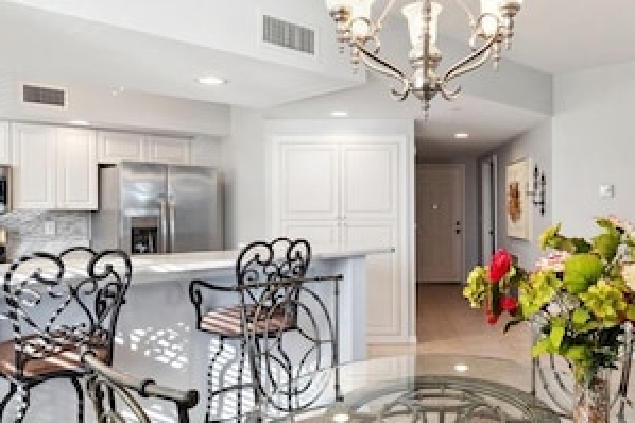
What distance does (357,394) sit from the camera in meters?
1.95

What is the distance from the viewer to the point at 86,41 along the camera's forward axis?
262cm

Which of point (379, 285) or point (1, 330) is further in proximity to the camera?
point (379, 285)

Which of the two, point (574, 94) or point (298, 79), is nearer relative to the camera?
point (298, 79)

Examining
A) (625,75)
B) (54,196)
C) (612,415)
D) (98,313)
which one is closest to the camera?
(612,415)

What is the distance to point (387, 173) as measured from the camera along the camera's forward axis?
488cm

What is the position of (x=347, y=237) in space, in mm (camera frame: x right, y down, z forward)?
(323, 238, 4952)

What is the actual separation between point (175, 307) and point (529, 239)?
168 inches

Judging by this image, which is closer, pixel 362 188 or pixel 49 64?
pixel 49 64

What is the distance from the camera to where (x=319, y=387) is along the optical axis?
2.12 meters

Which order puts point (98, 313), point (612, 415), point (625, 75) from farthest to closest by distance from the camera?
point (625, 75) > point (98, 313) > point (612, 415)

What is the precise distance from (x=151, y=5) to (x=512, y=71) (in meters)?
3.18

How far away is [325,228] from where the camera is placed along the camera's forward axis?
4963 millimetres

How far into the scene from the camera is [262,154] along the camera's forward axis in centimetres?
515

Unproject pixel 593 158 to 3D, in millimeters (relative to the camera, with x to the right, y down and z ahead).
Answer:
(2547, -485, 4539)

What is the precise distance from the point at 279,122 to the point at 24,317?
10.6 ft

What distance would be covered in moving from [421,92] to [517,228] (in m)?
4.87

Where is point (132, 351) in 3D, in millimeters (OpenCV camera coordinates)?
(-887, 703, 2844)

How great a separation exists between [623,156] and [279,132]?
122 inches

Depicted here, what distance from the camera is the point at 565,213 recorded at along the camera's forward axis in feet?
15.7

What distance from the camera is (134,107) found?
5.20 metres

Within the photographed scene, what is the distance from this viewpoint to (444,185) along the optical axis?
29.8 feet

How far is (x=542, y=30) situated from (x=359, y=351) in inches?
104
